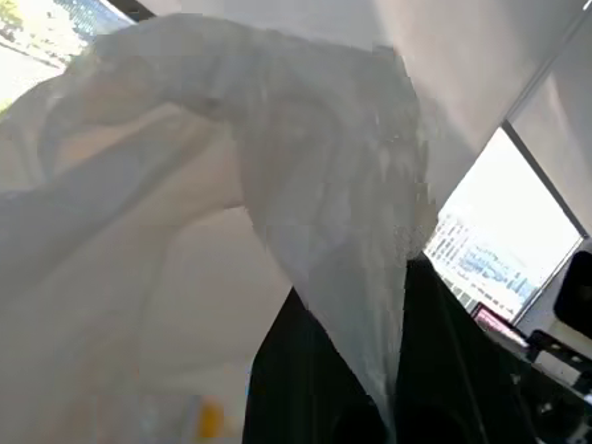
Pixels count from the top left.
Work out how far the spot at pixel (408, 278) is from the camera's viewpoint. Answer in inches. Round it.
I'd estimate 3 in.
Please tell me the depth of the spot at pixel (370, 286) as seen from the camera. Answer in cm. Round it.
Close to 7 cm.
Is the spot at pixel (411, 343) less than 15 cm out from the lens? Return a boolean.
true
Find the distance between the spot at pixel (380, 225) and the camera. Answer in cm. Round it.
Roughly 7 cm.
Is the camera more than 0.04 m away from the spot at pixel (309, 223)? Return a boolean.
true
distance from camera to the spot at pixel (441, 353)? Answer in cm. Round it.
It's roughly 6 cm from the lens.
